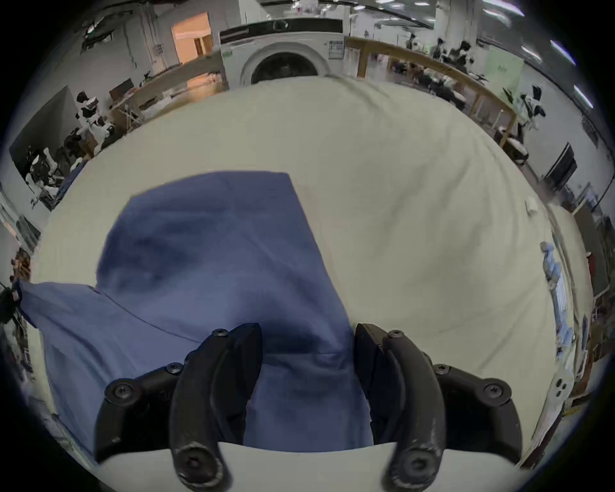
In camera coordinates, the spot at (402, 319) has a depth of 11 centimetres.
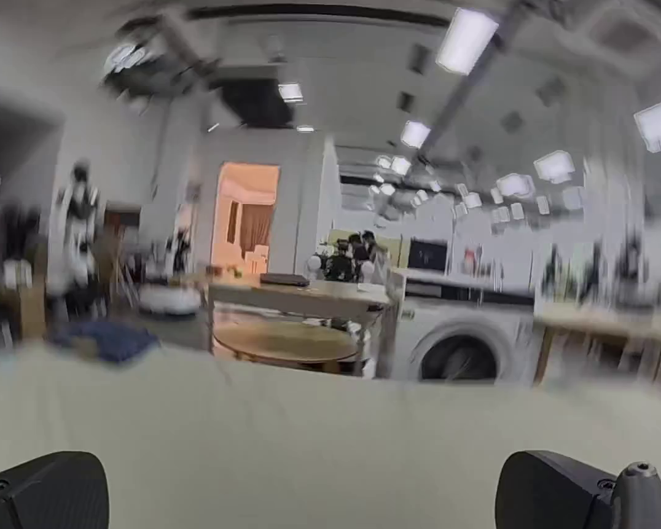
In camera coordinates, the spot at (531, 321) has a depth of 130 centimetres.
